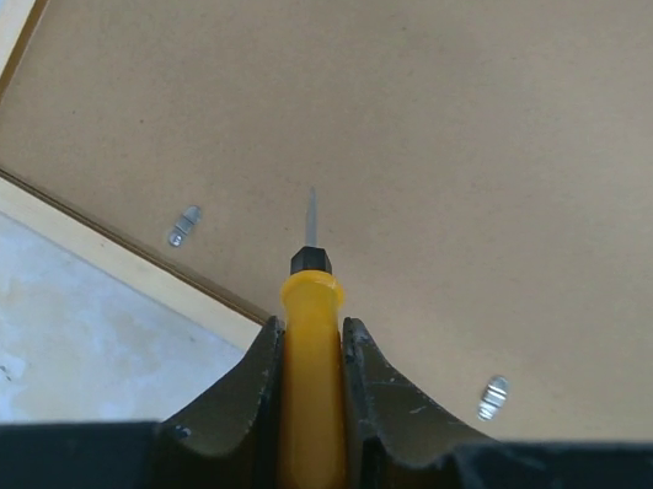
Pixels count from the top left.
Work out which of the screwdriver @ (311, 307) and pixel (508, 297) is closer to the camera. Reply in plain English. I'd say the screwdriver @ (311, 307).
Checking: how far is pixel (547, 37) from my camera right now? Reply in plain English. Pixel (547, 37) sits about 24.6 cm away.
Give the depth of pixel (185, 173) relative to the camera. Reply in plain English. 26.4 cm or so.
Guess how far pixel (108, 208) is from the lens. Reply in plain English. Looks like 27.0 cm.
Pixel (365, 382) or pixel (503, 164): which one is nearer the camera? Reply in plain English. Pixel (365, 382), it seems.
